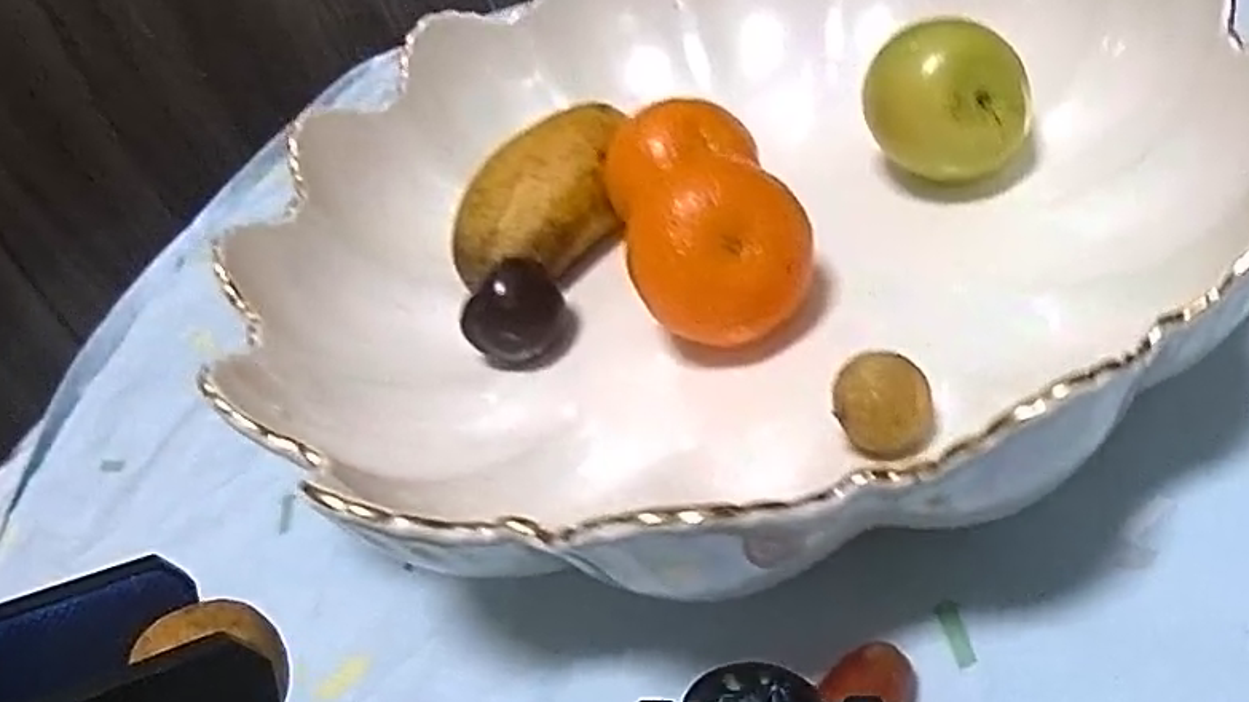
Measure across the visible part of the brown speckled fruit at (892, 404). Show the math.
Physical size ~ 2.1 cm
Edge pixels: (833, 404), (932, 404)
Apparent size = 932 - 833 = 99 px
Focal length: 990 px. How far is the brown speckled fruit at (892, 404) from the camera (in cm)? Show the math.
Distance from the camera = focal length * physical size / apparent size = 990 * 2.1 / 99 = 21.0 cm
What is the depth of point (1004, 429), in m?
0.138
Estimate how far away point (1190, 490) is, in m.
0.200
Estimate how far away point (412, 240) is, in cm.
29.5
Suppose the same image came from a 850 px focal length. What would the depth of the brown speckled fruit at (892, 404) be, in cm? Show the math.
Distance from the camera = focal length * physical size / apparent size = 850 * 2.1 / 99 = 18.0 cm
